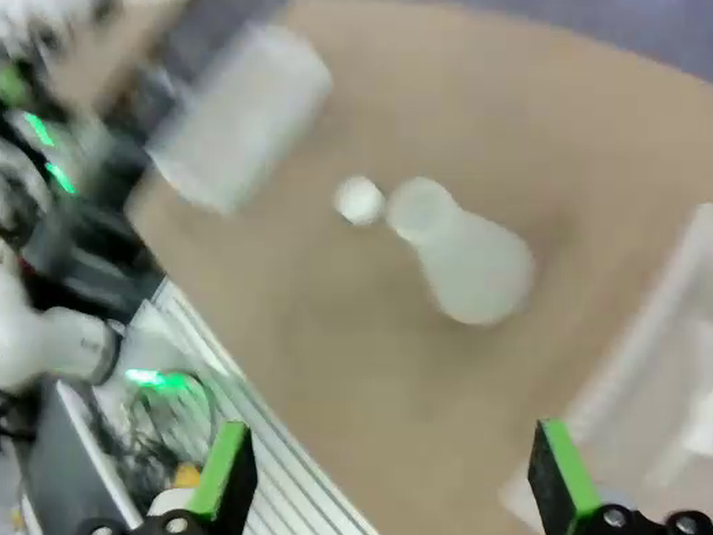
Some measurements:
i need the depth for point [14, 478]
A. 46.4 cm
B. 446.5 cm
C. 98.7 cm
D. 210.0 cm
D
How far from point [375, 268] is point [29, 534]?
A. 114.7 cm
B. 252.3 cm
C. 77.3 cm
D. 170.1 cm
A
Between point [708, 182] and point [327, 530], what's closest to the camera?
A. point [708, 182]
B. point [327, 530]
A
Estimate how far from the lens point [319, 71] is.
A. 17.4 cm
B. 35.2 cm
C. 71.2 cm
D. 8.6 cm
C
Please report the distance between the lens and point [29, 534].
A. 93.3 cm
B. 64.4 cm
A
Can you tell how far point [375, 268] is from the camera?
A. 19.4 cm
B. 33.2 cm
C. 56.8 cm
C
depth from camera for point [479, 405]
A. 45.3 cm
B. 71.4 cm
A
